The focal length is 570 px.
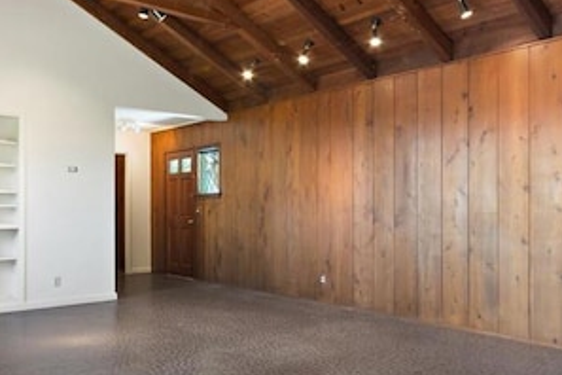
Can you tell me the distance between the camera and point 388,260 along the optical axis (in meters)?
6.25

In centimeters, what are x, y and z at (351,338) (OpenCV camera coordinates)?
(65, 139, 518)

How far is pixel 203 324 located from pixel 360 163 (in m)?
2.53

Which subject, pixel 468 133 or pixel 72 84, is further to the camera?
pixel 72 84

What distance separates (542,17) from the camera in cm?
480

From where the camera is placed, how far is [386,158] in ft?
20.7

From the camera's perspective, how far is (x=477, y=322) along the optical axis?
5.31 metres

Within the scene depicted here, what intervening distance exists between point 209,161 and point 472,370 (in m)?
5.94

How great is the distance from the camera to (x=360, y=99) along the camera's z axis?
6663mm

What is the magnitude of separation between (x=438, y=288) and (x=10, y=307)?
4840mm

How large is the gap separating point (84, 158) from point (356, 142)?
3.44m

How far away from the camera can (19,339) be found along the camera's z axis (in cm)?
519

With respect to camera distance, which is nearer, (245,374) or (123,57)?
(245,374)

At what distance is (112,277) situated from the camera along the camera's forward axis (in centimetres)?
750

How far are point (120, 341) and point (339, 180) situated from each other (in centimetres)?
315

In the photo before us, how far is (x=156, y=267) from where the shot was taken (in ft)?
34.4

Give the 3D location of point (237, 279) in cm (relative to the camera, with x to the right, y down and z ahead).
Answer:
(-64, 138, 845)

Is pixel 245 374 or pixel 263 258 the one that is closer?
pixel 245 374

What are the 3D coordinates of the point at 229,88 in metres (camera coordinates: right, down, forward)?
(-0.72, -1.39, 8.28)

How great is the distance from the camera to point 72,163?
7.30m

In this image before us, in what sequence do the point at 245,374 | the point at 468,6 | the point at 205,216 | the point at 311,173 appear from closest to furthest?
the point at 245,374 < the point at 468,6 < the point at 311,173 < the point at 205,216

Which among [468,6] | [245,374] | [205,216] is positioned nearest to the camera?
[245,374]

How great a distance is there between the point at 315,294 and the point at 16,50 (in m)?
4.60
